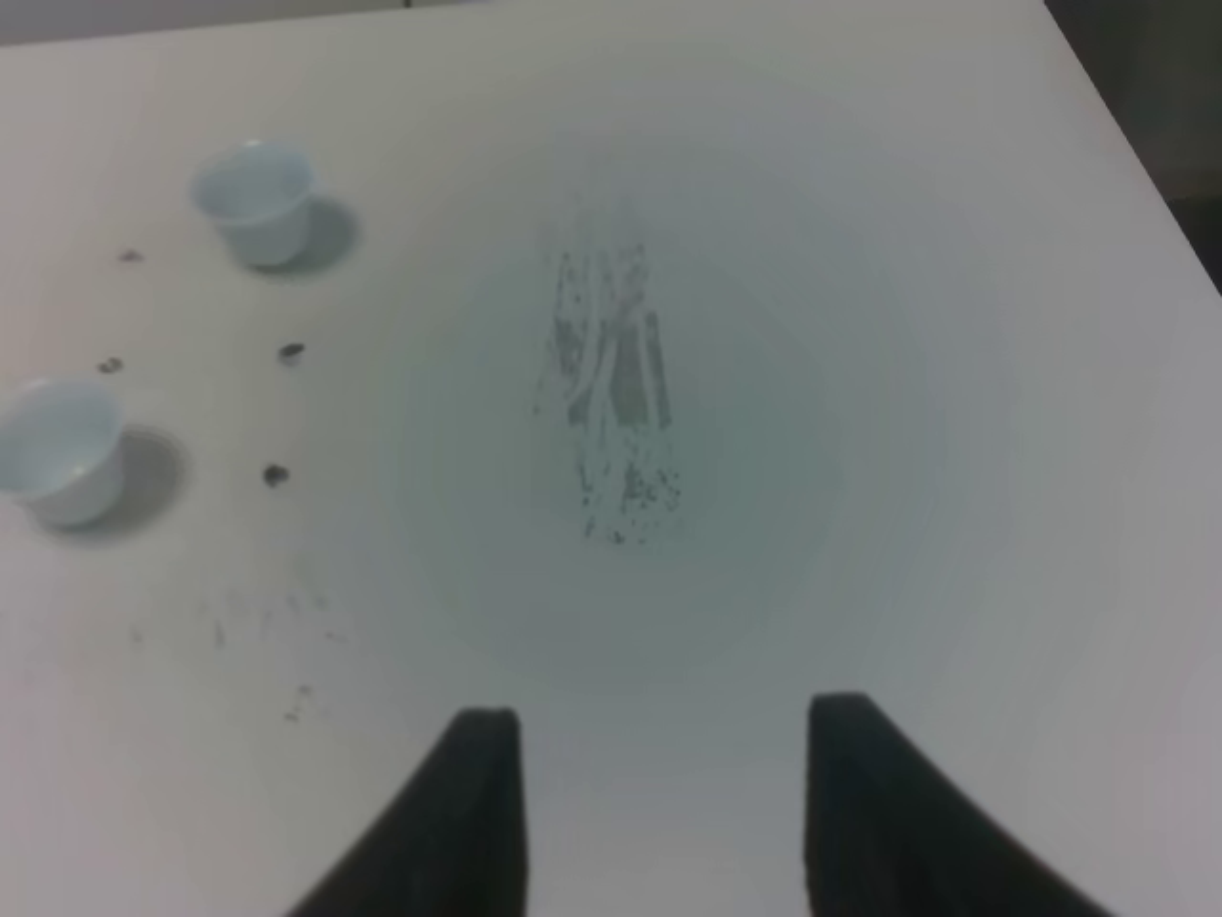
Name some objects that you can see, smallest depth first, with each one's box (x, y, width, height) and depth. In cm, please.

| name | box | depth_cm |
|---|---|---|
| small white cup | [0, 378, 124, 149] | 44.0 |
| small white cup | [191, 141, 124, 126] | 52.1 |

